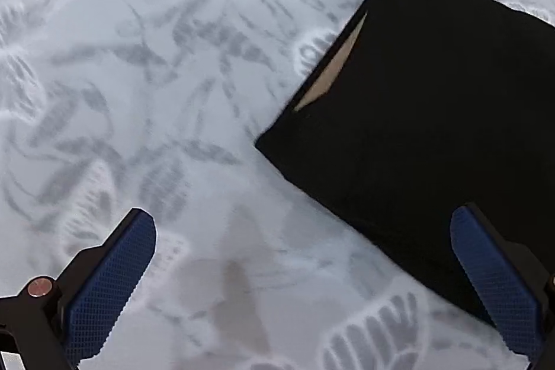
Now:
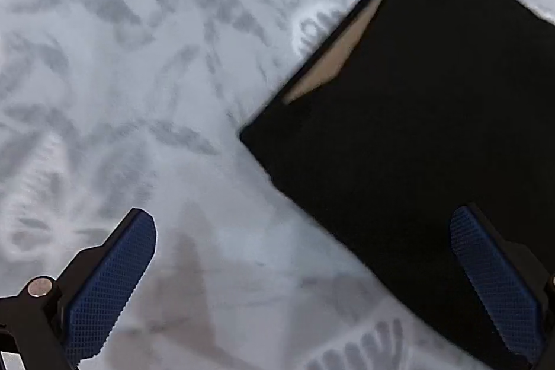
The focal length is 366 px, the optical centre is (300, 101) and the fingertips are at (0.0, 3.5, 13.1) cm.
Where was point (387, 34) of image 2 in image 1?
[373, 47]
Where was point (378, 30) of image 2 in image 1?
[365, 45]
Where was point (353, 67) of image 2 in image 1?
[344, 79]
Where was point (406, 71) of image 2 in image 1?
[393, 77]
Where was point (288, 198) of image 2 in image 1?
[304, 193]
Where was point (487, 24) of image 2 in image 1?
[464, 26]
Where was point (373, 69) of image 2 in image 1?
[364, 79]
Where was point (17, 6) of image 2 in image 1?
[55, 59]
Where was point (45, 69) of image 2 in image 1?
[87, 108]
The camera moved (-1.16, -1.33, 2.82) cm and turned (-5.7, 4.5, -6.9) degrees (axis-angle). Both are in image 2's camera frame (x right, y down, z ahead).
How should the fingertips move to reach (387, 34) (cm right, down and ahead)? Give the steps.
Match in image 1: (373, 47)
Lens distortion: small
With the camera's turn undone = (373, 47) rotated by (5.7, -4.5, 6.9) degrees = (353, 18)
Shift in x = 353 - 387 = -34 px
Pixels from centre = 353 - 300 = 53 px
Depth = (focal length * move right - pixels from centre * move ahead) / shift = (366 * (-1.16) - 53 * 2.82) / (-34) = (-424.56 - 149.46) / (-34) = -574.02 / (-34) = 16.9 cm
Right of the camera = (x - centre x) * depth / focal length = (387 - 300) * 16.9 / 366 = 4.0 cm
Down from the camera = (y - centre y) * depth / focal length = (34 - 101) * 16.9 / 366 = -3.1 cm
Offset = (right, down, depth) - fingertips = (4.0, -3.1, 16.9) - (0.0, 3.5, 13.1) = (4.0, -6.6, 3.8) cm
Would the fingertips close on that exact spot? no
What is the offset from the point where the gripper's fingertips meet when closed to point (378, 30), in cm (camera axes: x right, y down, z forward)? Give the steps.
Match in image 1: (365, 45)
Lens distortion: small
With the camera's turn undone = (365, 45) rotated by (5.7, -4.5, 6.9) degrees = (345, 15)
Shift in x = 345 - 378 = -33 px
Pixels from centre = 345 - 300 = 45 px
Depth = (focal length * move right - pixels from centre * move ahead) / shift = (366 * (-1.16) - 45 * 2.82) / (-33) = (-424.56 - 126.9) / (-33) = -551.46 / (-33) = 16.7 cm
Right of the camera ≈ 3.7 cm
Down from the camera ≈ -3.3 cm
Offset = (right, down, depth) - fingertips = (3.7, -3.3, 16.7) - (0.0, 3.5, 13.1) = (3.7, -6.8, 3.6) cm
Would the fingertips close on that exact spot? no
